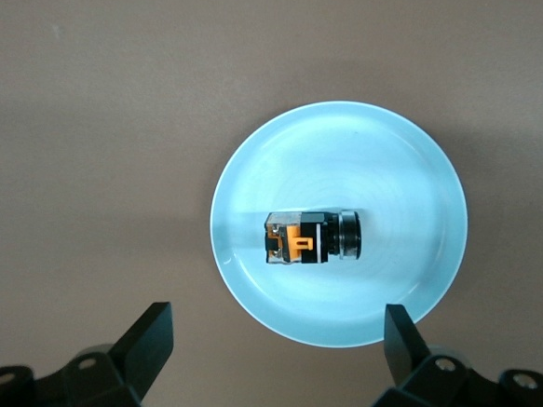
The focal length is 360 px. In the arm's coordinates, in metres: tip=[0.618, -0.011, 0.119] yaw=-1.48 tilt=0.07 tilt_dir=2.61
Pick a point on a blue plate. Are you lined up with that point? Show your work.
Blue plate: pixel (333, 155)
Where the gripper would land: (290, 261)
Gap right in the picture ≈ 0.032 m
Gap up in the picture ≈ 0.070 m
Picture right, in the arm's axes = (cos(yaw), sin(yaw)) = (cos(-1.48), sin(-1.48)) = (0.091, -0.996)
Picture up, in the arm's axes = (-sin(yaw), cos(yaw)) = (0.996, 0.091)
Move = gap right * picture right + gap up * picture up = 0.032 * (0.091, -0.996) + 0.070 * (0.996, 0.091) = (0.073, -0.026) m
Goal = tip + move = (0.618, -0.011) + (0.073, -0.026) = (0.691, -0.037) m
Distance to move = sqrt(0.073^2 + (-0.026)^2) = 0.077 m
Lined up (within 0.02 m)? 0.077 >= 0.02, so no
